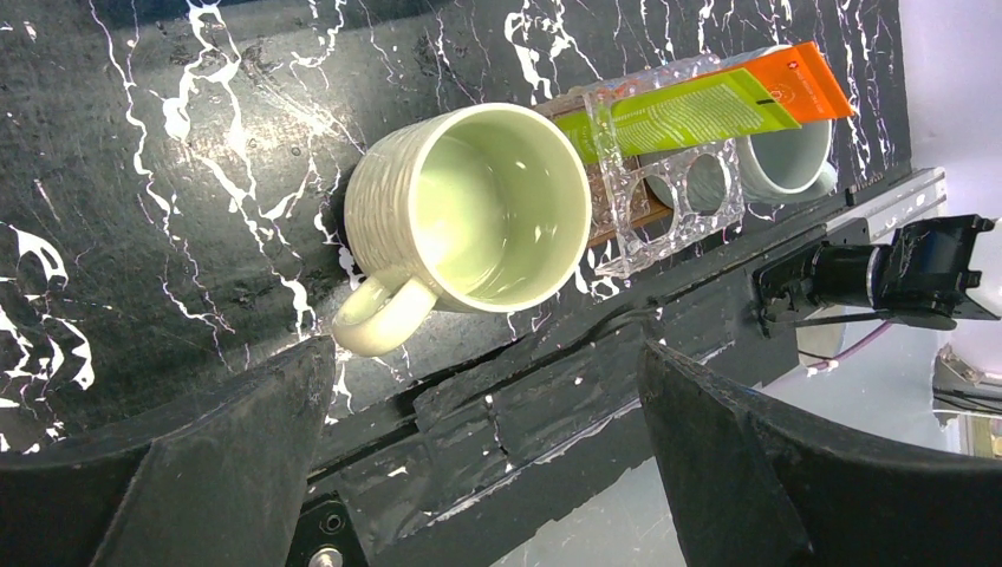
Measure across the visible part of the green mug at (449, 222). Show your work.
Physical span: about 11.9 cm
Edges: (353, 253), (586, 179)
Span in the image = sqrt((586 - 353)^2 + (253 - 179)^2) = 244 px
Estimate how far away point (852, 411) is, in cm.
59.0
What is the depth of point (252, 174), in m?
0.275
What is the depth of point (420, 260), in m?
0.203
